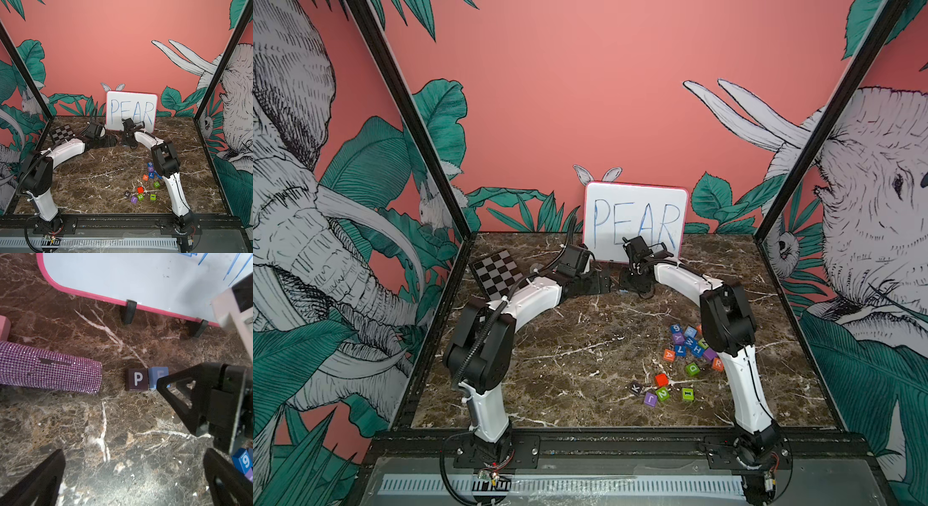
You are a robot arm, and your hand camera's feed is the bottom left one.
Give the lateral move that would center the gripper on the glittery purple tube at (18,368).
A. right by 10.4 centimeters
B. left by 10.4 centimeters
B.

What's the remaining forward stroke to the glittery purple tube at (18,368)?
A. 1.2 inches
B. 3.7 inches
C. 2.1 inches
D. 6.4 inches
C.

